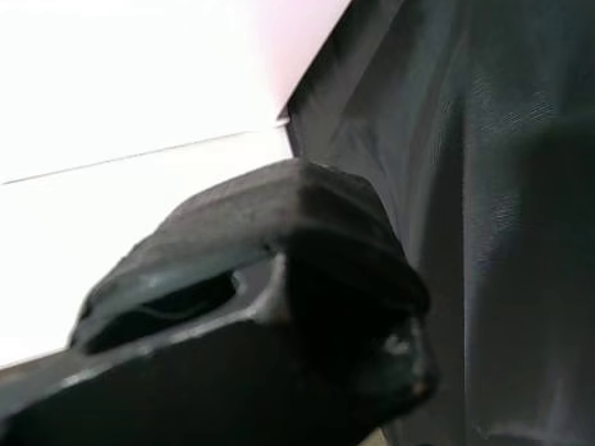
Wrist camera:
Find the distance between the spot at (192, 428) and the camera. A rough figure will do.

54mm

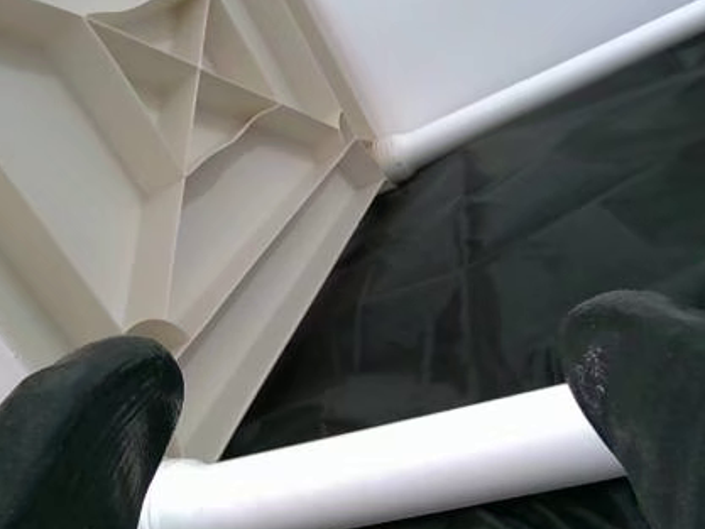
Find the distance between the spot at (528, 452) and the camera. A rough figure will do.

250mm

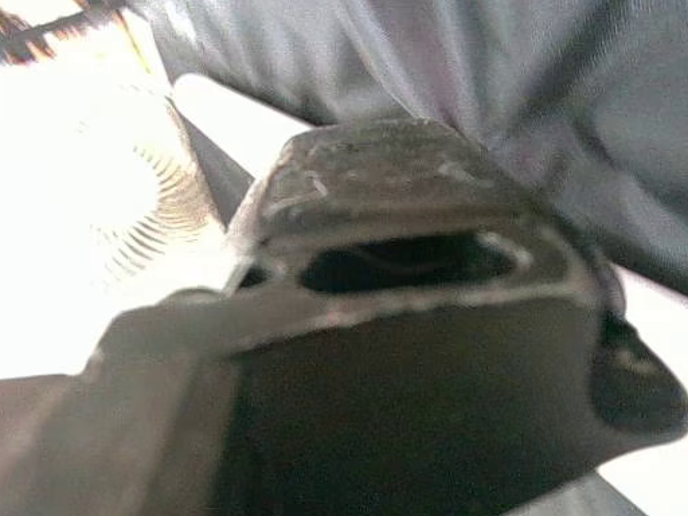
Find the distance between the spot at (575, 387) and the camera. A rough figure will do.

70mm

